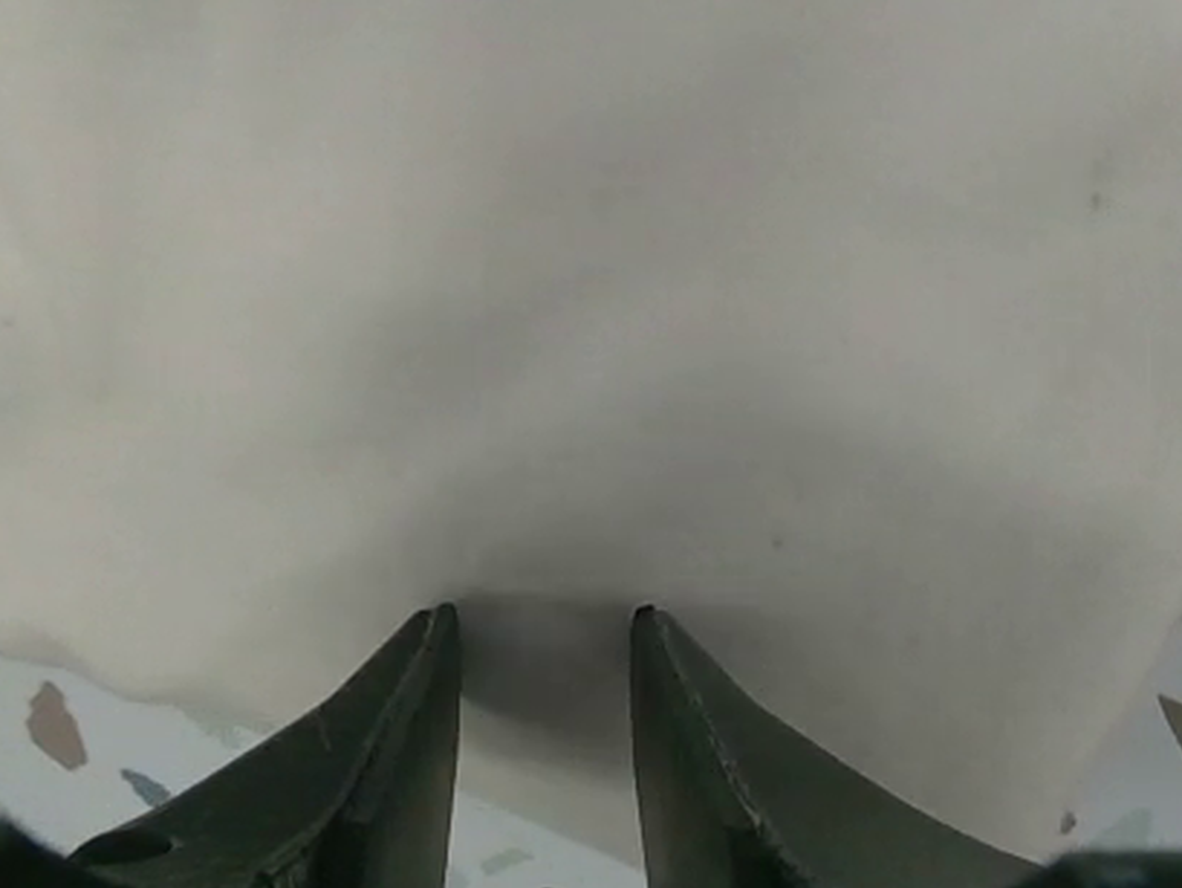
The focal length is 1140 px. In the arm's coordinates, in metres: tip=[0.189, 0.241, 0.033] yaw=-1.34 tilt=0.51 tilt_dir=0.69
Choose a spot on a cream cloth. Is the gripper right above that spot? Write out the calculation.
Cream cloth: pixel (192, 235)
Where the gripper would land: (557, 605)
Offset right in the image ~ -0.045 m
Offset up in the image ~ 0.050 m
Image right, in the arm's axes = (cos(yaw), sin(yaw)) = (cos(-1.34), sin(-1.34)) = (0.229, -0.973)
Image up, in the arm's axes = (-sin(yaw), cos(yaw)) = (0.973, 0.229)
Move = offset right * image right + offset up * image up = -0.045 * (0.229, -0.973) + 0.050 * (0.973, 0.229) = (0.038, 0.055) m
Target = tip + move = (0.189, 0.241) + (0.038, 0.055) = (0.227, 0.296) m
Distance to move = sqrt(0.038**2 + 0.055**2) = 0.067 m
Lined up (within 0.02 m)? 0.067 >= 0.02, so no
